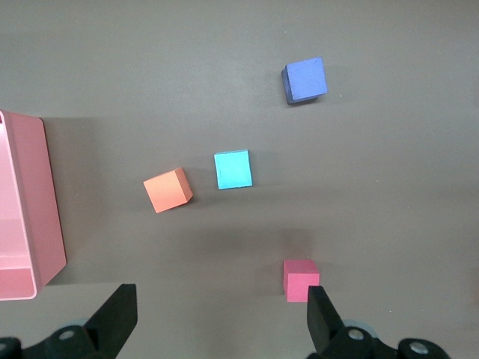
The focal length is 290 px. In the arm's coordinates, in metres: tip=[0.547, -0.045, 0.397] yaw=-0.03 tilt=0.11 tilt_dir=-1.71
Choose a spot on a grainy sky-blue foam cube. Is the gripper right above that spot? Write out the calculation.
Grainy sky-blue foam cube: at (233, 171)
Spot straight below the gripper: (238, 179)
Error right in the image ≈ -0.007 m
Error up in the image ≈ 0.014 m
Image right, in the arm's axes = (cos(yaw), sin(yaw)) = (cos(-0.03), sin(-0.03)) = (1.000, -0.030)
Image up, in the arm's axes = (-sin(yaw), cos(yaw)) = (0.030, 1.000)
Move = error right · image right + error up · image up = -0.007 · (1.000, -0.030) + 0.014 · (0.030, 1.000) = (-0.007, 0.014) m
Goal = tip + move = (0.547, -0.045) + (-0.007, 0.014) = (0.540, -0.031) m
Distance to move = √((-0.007)² + 0.014²) = 0.016 m
Lined up (within 0.02 m)? 0.016 < 0.02, so yes
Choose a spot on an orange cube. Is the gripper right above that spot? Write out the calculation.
Orange cube: at (168, 190)
Spot straight below the gripper: (238, 179)
Error right in the image ≈ -0.121 m
Error up in the image ≈ -0.017 m
Image right, in the arm's axes = (cos(yaw), sin(yaw)) = (cos(-0.03), sin(-0.03)) = (1.000, -0.030)
Image up, in the arm's axes = (-sin(yaw), cos(yaw)) = (0.030, 1.000)
Move = error right · image right + error up · image up = -0.121 · (1.000, -0.030) + (-0.017) · (0.030, 1.000) = (-0.122, -0.013) m
Goal = tip + move = (0.547, -0.045) + (-0.122, -0.013) = (0.425, -0.058) m
Distance to move = √((-0.122)² + (-0.013)²) = 0.123 m
Lined up (within 0.02 m)? 0.123 ≥ 0.02, so no
